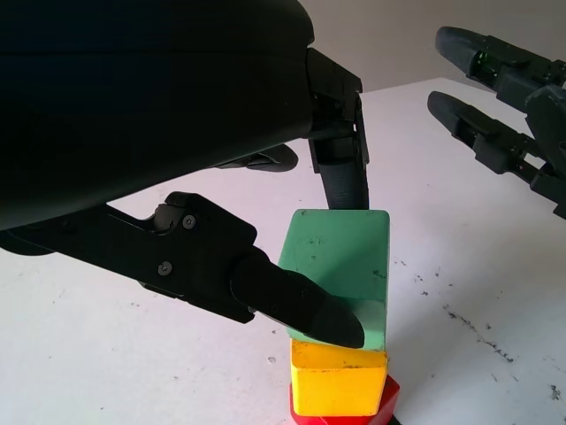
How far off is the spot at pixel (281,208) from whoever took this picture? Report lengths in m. 0.39 m
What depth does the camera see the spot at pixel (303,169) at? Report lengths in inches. 17 in
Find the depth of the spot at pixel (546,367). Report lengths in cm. 24 cm
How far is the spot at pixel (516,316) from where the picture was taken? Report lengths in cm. 27 cm
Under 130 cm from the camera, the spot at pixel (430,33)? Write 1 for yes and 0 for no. 1
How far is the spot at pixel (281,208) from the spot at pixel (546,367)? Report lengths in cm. 26 cm
